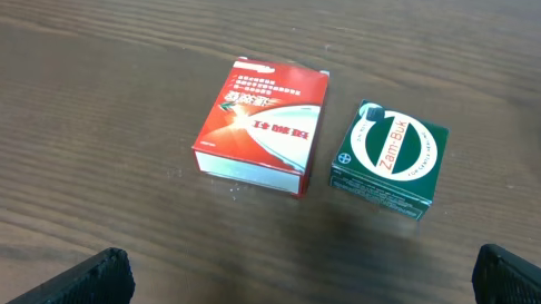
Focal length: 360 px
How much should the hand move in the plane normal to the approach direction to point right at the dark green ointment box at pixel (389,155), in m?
Right by 0.060 metres, down by 0.037 metres

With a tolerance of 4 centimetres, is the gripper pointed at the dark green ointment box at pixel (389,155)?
Nope

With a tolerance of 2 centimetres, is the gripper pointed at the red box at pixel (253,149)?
Nope

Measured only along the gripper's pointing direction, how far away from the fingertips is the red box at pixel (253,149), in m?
0.125 metres

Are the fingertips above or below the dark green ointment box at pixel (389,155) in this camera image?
Below

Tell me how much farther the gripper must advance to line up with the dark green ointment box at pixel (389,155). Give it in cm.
12.8 centimetres

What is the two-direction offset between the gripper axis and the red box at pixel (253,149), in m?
Left by 0.025 metres, down by 0.032 metres

